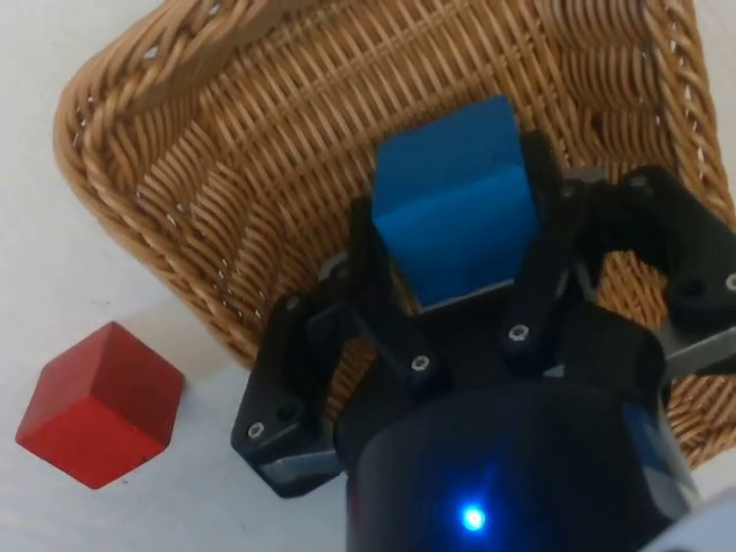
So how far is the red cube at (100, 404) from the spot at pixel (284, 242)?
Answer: about 107 mm
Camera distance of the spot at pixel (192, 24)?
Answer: about 203 mm
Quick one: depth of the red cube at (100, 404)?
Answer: about 307 mm
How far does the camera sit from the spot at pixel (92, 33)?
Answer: about 257 mm
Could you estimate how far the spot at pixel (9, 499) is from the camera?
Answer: about 420 mm
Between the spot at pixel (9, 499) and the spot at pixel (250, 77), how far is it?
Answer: about 310 mm
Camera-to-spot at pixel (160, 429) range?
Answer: about 330 mm
